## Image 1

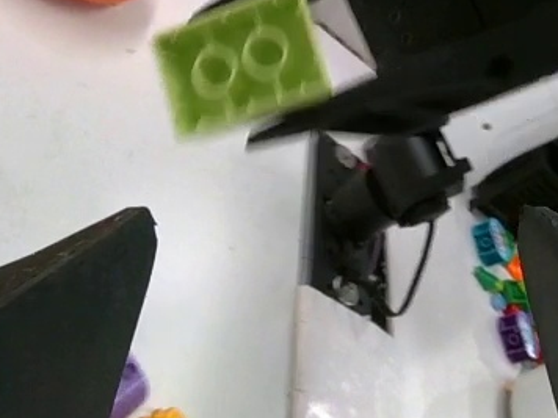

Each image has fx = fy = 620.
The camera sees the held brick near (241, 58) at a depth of 156 mm.
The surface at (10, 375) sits 98 mm from the camera.
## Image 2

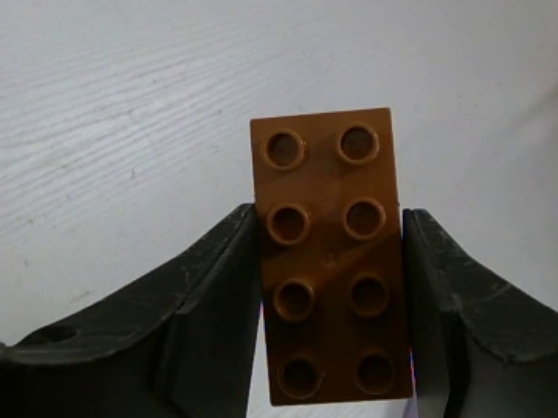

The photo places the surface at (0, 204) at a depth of 305 mm.
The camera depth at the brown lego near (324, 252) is 142 mm.
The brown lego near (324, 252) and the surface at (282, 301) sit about 15 mm from each other.
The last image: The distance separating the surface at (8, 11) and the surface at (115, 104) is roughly 68 mm.
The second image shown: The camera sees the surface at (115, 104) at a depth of 338 mm.
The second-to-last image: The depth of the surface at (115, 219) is 141 mm.
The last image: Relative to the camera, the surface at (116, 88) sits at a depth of 339 mm.
